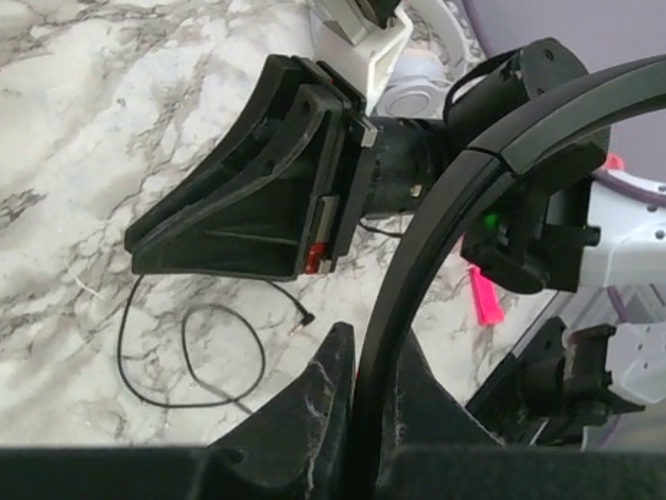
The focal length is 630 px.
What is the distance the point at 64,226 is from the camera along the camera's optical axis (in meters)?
0.498

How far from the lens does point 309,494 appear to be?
0.048 metres

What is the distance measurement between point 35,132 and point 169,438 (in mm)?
255

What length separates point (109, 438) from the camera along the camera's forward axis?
0.473 metres

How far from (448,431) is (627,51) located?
770 mm

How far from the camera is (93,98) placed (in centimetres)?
53.5

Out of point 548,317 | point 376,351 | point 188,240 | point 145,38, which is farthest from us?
point 548,317

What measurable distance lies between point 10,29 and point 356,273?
34.9cm

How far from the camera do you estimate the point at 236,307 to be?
1.791ft

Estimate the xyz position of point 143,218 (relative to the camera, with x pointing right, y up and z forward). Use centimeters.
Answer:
(-9.1, 1.5, 31.9)

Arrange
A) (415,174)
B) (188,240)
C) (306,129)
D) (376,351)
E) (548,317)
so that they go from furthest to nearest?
1. (548,317)
2. (415,174)
3. (188,240)
4. (306,129)
5. (376,351)

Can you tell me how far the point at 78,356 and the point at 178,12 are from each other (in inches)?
12.64

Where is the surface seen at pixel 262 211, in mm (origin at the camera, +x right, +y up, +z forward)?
(-34, 19, 318)

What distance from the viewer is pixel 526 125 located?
95 millimetres

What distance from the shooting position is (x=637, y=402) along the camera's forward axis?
1.758 ft

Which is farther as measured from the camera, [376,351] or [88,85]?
[88,85]

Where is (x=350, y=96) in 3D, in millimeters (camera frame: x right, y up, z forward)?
(9, 74, 305)

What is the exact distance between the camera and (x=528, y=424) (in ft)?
2.155

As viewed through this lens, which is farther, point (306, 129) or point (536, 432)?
point (536, 432)

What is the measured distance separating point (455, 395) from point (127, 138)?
39.4 cm

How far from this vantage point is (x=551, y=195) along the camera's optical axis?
345 mm

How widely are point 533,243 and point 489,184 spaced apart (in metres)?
0.292

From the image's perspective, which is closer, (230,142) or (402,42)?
(402,42)
